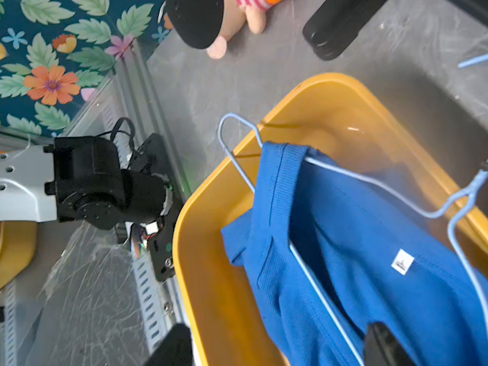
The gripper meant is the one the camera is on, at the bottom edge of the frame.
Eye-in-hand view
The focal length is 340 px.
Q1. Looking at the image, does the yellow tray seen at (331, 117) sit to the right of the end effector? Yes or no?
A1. Yes

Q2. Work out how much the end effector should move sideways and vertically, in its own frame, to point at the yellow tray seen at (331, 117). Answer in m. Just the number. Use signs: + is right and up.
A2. 0.060, -0.037

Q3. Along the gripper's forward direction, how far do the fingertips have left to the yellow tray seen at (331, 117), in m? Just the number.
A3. 0.253

